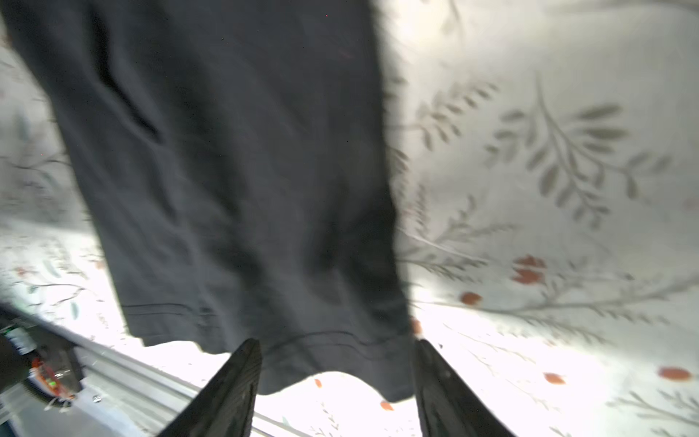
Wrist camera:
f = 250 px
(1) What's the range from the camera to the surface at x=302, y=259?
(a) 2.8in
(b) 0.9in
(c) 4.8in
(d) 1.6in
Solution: (c) 4.8in
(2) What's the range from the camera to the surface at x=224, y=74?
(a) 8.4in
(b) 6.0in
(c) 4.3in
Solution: (c) 4.3in
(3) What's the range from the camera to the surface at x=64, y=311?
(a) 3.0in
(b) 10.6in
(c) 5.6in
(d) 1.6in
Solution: (b) 10.6in
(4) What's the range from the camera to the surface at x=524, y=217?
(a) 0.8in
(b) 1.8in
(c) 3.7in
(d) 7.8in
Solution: (c) 3.7in
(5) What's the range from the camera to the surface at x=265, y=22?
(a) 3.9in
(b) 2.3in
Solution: (a) 3.9in
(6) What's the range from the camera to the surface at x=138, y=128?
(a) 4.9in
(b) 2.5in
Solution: (a) 4.9in
